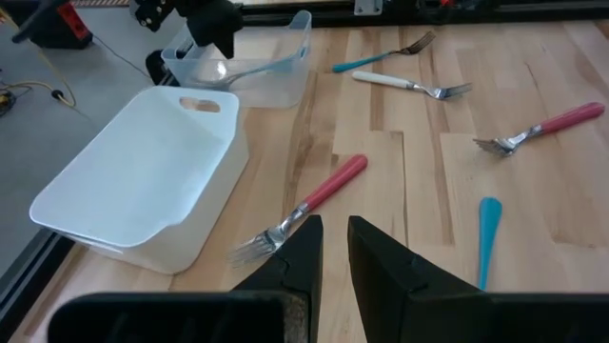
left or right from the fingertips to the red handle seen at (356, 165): right
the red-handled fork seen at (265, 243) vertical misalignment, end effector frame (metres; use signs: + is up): -0.118
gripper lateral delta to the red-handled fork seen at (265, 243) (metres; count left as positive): 0.054
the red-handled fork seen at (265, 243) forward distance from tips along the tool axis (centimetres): 17.4
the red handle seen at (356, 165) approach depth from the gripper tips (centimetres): 24.4
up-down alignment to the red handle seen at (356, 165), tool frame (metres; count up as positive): -0.057
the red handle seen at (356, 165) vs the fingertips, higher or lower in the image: higher
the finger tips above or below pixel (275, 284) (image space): above
